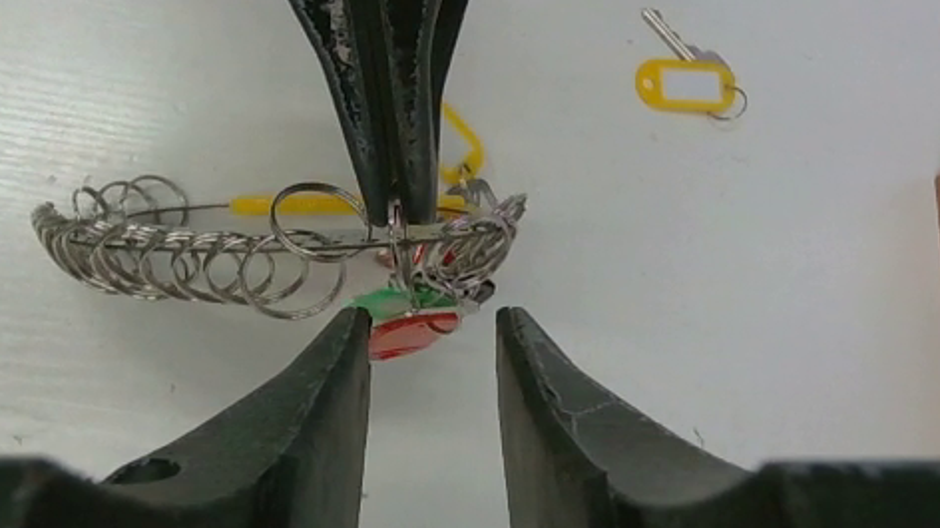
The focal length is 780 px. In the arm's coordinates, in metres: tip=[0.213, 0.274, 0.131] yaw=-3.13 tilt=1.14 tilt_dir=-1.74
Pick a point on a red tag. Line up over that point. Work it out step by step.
Red tag: at (401, 335)
Where the gripper would land: (306, 358)
Offset right in the picture ≈ 0.008 m
Offset up in the picture ≈ 0.002 m
Picture right, in the arm's axes = (cos(yaw), sin(yaw)) = (cos(-3.13), sin(-3.13)) = (-1.000, -0.012)
Picture up, in the arm's axes = (-sin(yaw), cos(yaw)) = (0.012, -1.000)
Move = offset right × picture right + offset up × picture up = 0.008 × (-1.000, -0.012) + 0.002 × (0.012, -1.000) = (-0.008, -0.002) m
Goal = tip + move = (0.213, 0.274) + (-0.008, -0.002) = (0.205, 0.272) m
Distance to move = √((-0.008)² + (-0.002)²) = 0.008 m
Lined up before moving (within 0.02 m)? 0.008 < 0.02, so yes
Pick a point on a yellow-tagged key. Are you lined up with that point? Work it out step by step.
Yellow-tagged key: at (668, 82)
Where the gripper would land: (306, 358)
Offset right in the picture ≈ 0.150 m
Offset up in the picture ≈ 0.119 m
Picture right, in the arm's axes = (cos(yaw), sin(yaw)) = (cos(-3.13), sin(-3.13)) = (-1.000, -0.012)
Picture up, in the arm's axes = (-sin(yaw), cos(yaw)) = (0.012, -1.000)
Move = offset right × picture right + offset up × picture up = 0.150 × (-1.000, -0.012) + 0.119 × (0.012, -1.000) = (-0.149, -0.121) m
Goal = tip + move = (0.213, 0.274) + (-0.149, -0.121) = (0.064, 0.153) m
Distance to move = √((-0.149)² + (-0.121)²) = 0.192 m
Lined up (within 0.02 m)? 0.192 ≥ 0.02, so no
